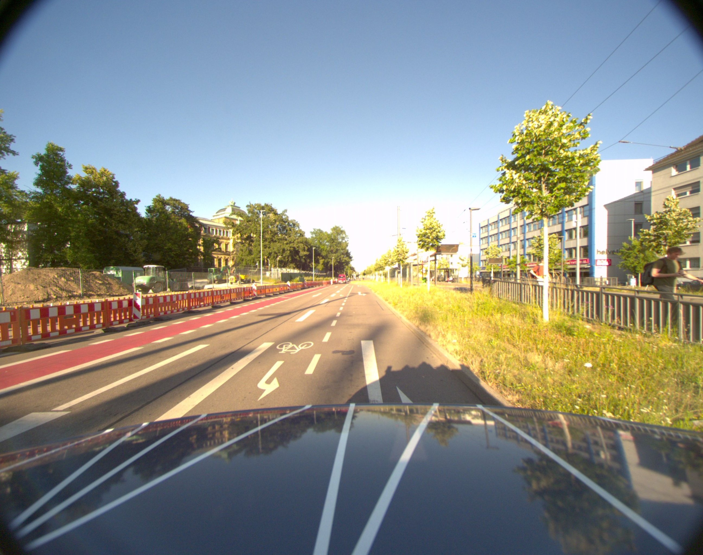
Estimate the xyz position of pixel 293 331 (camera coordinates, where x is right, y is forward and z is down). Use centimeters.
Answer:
(-187, 779, 162)

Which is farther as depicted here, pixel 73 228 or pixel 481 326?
pixel 73 228

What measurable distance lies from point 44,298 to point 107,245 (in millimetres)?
30215

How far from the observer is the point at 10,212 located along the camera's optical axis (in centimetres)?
3875

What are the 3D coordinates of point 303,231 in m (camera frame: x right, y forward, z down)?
(-14.28, 70.99, -13.98)

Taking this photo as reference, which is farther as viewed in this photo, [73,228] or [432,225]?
[73,228]

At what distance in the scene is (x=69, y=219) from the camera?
3095 cm

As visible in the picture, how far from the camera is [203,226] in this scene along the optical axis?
2743 inches

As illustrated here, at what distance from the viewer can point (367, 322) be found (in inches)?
348

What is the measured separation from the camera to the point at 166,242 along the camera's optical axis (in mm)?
41553

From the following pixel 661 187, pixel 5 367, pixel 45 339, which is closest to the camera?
pixel 5 367

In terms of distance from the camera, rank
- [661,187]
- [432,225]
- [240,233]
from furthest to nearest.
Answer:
1. [240,233]
2. [661,187]
3. [432,225]

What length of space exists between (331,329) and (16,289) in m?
19.2

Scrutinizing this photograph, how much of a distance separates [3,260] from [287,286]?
4911 centimetres

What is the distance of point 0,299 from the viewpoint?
40.7 feet

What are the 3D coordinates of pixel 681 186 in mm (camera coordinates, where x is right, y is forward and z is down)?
(37554, 28181, -10701)

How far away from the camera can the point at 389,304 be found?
1278 cm

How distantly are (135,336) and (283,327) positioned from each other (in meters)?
4.86

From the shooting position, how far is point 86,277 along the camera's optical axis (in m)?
18.0

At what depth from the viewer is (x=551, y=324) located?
5742 mm

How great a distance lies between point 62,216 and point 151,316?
35.7m

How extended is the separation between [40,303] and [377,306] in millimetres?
18970

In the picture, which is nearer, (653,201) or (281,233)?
(653,201)
